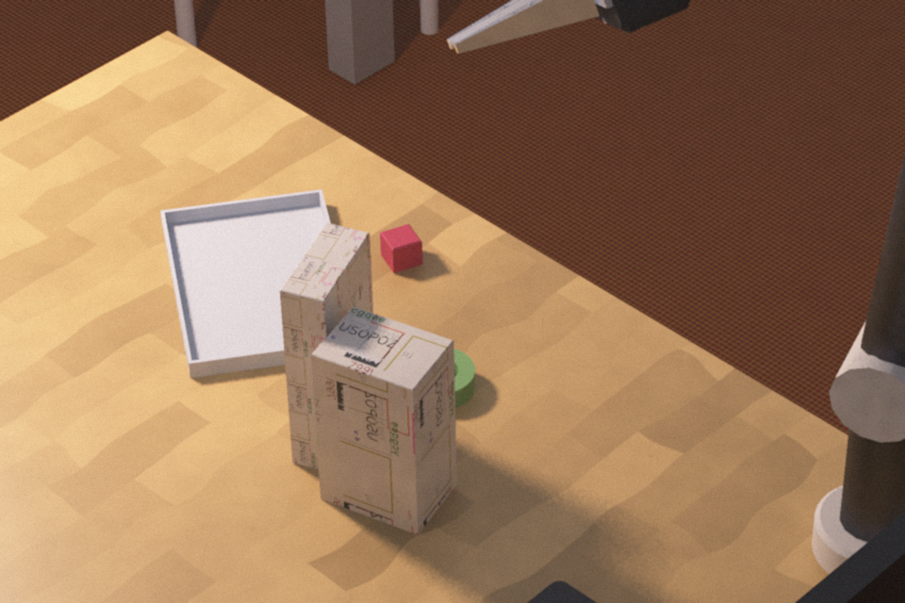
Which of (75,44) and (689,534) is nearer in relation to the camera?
(689,534)

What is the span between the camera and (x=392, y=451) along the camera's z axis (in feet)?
6.881

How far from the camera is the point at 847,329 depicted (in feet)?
12.159

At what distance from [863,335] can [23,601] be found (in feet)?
2.208

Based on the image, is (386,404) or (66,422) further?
(66,422)

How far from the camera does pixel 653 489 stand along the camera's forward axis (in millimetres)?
2178

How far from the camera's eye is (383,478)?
212.2 centimetres

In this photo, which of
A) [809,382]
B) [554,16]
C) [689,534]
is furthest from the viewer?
[809,382]

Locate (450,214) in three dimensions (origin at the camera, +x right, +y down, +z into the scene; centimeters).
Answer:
(-0.2, -7.9, 245.5)

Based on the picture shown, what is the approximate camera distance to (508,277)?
2.386 meters

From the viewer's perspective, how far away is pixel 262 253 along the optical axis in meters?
2.411

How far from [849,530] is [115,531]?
57.6cm

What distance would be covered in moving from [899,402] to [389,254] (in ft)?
1.892

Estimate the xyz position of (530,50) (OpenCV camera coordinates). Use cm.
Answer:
(12.1, -39.1, 422.6)

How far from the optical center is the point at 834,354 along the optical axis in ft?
12.028

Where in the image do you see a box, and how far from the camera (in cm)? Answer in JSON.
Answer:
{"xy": [386, 419], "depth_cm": 207.9}

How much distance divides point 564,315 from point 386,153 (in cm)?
171.1

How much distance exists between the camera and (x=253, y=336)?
7.629 ft
